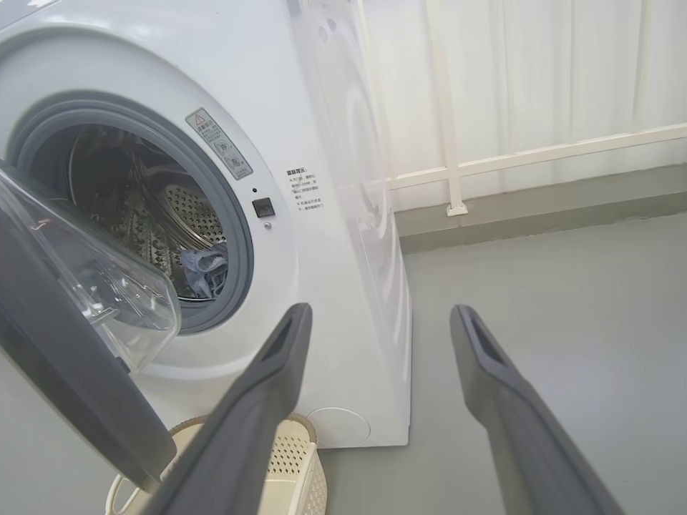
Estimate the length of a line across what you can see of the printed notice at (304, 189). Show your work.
Actual size ≈ 4.6 cm
Endpoints: (299, 168), (310, 210)
Apparent size = √((310 − 299)² + (210 − 168)²) = 43 px
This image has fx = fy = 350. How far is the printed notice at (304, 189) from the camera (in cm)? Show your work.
Depth = focal length × actual size ÷ apparent size = 350 × 4.6 ÷ 43 = 37.4 cm
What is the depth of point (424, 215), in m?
1.185
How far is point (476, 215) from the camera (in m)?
1.130
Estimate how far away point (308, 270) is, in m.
0.415
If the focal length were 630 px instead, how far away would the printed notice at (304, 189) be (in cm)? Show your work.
Depth = focal length × actual size ÷ apparent size = 630 × 4.6 ÷ 43 = 67.4 cm
